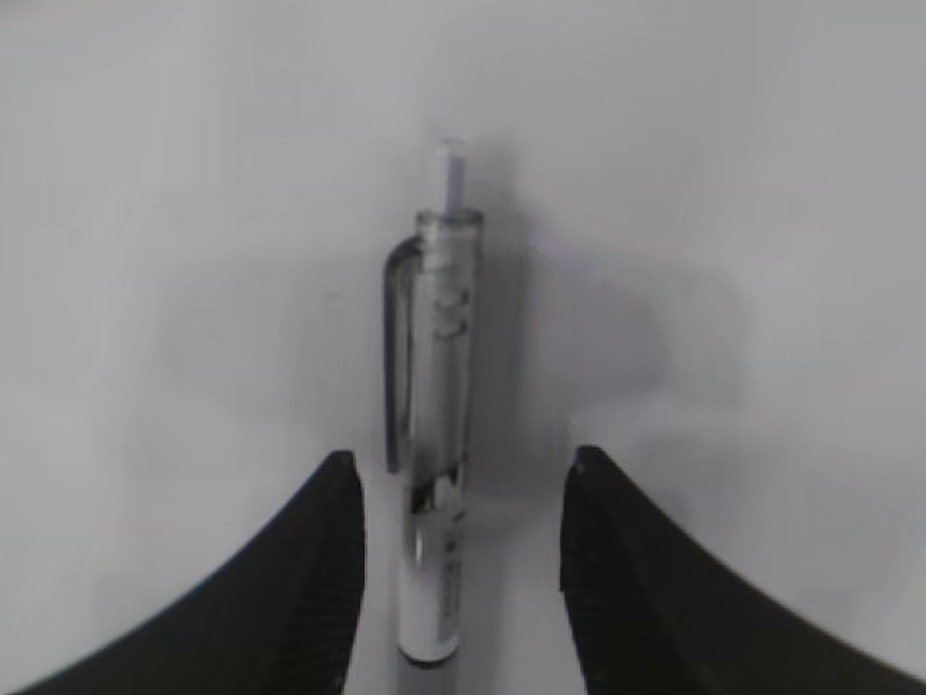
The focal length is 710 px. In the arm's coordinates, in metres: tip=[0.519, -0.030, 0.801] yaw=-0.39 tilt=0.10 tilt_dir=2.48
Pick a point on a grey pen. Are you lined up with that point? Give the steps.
Grey pen: at (431, 268)
Where the gripper would land: (461, 456)
Offset right in the image ≈ -0.006 m
Offset up in the image ≈ 0.034 m
Image right, in the arm's axes = (cos(yaw), sin(yaw)) = (cos(-0.39), sin(-0.39)) = (0.925, -0.380)
Image up, in the arm's axes = (-sin(yaw), cos(yaw)) = (0.380, 0.925)
Move = offset right × image right + offset up × image up = -0.006 × (0.925, -0.380) + 0.034 × (0.380, 0.925) = (0.007, 0.034) m
New position = tip + move = (0.519, -0.030) + (0.007, 0.034) = (0.526, 0.004) m
Length of the move = √(0.007² + 0.034²) = 0.035 m
Lined up (within 0.02 m)? 0.035 ≥ 0.02, so no
